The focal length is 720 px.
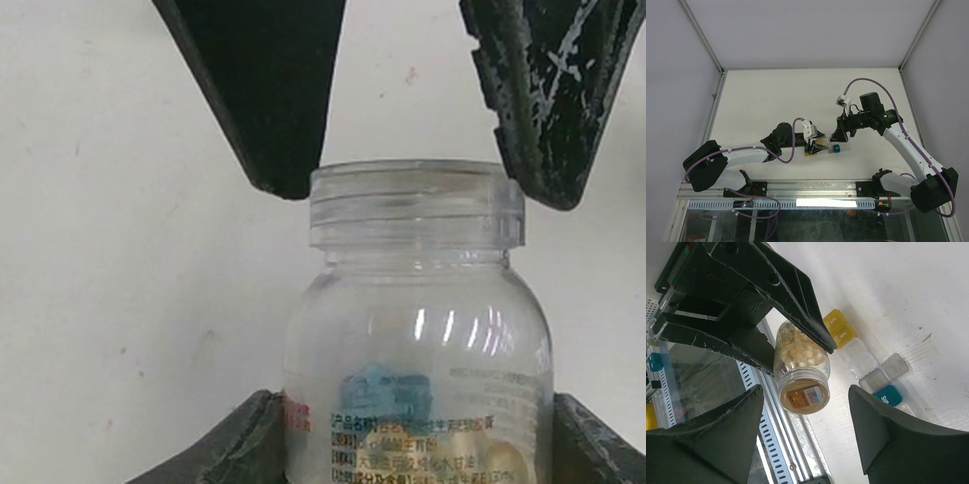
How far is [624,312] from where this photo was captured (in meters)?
0.323

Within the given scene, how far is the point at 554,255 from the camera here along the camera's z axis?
349 mm

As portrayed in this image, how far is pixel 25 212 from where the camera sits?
40.6 cm

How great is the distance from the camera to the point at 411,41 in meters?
0.466

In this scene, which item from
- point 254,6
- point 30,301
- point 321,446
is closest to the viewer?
point 321,446

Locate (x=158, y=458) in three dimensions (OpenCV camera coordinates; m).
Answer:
(-0.069, 0.092, 0.306)

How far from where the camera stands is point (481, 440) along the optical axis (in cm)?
11.1

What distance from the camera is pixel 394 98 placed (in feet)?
1.423

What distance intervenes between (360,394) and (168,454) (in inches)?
8.49

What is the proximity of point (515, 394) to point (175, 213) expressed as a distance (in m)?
0.302

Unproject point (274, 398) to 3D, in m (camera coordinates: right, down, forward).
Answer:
(-0.009, 0.030, 0.136)

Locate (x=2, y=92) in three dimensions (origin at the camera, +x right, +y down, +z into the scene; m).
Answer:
(-0.190, -0.088, 0.473)

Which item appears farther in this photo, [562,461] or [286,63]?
[286,63]

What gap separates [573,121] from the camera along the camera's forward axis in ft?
0.328

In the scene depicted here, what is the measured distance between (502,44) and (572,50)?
0.011 meters

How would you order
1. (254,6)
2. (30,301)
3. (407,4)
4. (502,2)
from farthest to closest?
1. (407,4)
2. (30,301)
3. (254,6)
4. (502,2)

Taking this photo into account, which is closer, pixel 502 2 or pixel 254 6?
pixel 502 2

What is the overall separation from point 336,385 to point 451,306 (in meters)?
0.022

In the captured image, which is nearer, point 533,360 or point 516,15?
point 516,15

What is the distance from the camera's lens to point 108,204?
403 millimetres

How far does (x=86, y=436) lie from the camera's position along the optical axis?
31.6 centimetres

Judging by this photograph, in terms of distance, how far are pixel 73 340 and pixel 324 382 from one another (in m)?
0.260
